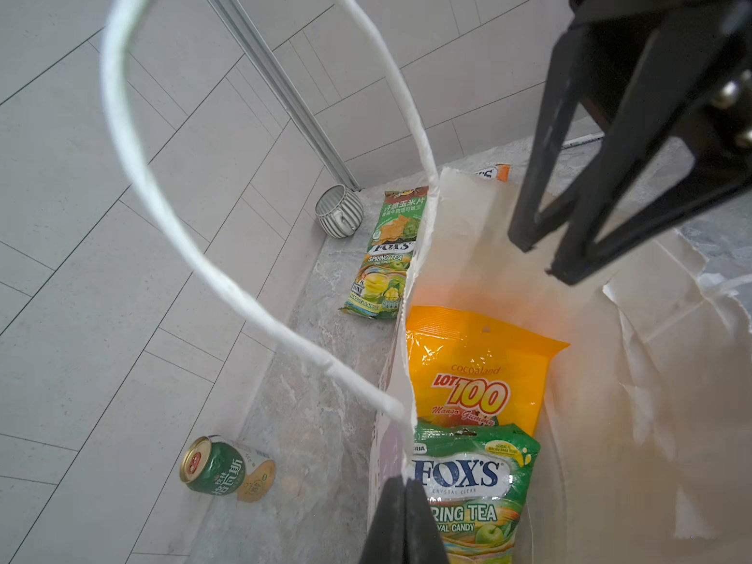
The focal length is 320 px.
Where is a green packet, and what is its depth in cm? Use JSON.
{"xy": [376, 294], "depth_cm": 57.4}
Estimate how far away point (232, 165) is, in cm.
62.5
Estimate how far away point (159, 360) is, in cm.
50.7
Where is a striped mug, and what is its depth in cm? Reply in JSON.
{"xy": [340, 213], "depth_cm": 68.5}
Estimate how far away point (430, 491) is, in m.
0.27
